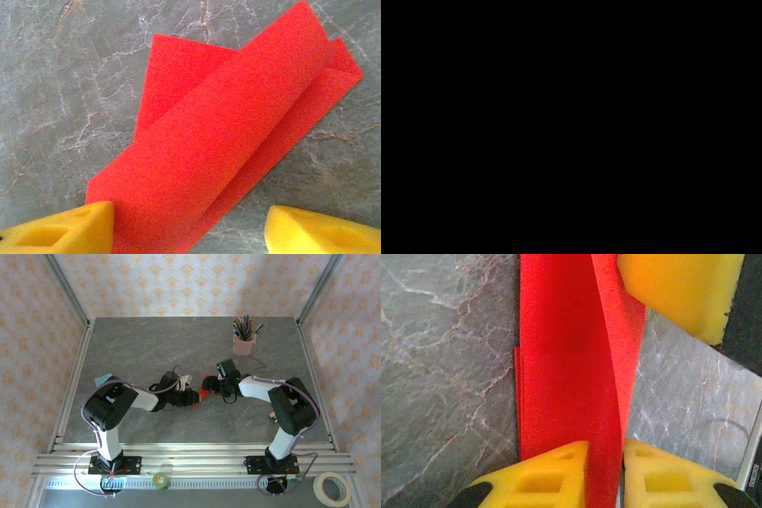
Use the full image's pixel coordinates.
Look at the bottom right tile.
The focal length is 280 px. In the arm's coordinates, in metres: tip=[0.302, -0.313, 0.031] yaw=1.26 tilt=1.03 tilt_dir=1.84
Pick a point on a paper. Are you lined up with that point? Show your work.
Paper: at (564, 323)
Spot straight below the gripper: (606, 454)
Gap right in the picture ≈ -0.010 m
Gap up in the picture ≈ 0.045 m
Picture right, in the arm's axes = (cos(yaw), sin(yaw)) = (cos(1.26), sin(1.26)) = (0.306, 0.952)
Picture up, in the arm's axes = (-sin(yaw), cos(yaw)) = (-0.952, 0.306)
Move = gap right × picture right + gap up × picture up = -0.010 × (0.306, 0.952) + 0.045 × (-0.952, 0.306) = (-0.046, 0.004) m
New position = tip + move = (0.302, -0.313) + (-0.046, 0.004) = (0.256, -0.309) m
Distance to move = √((-0.046)² + 0.004²) = 0.046 m
Lined up (within 0.02 m)? 0.046 ≥ 0.02, so no
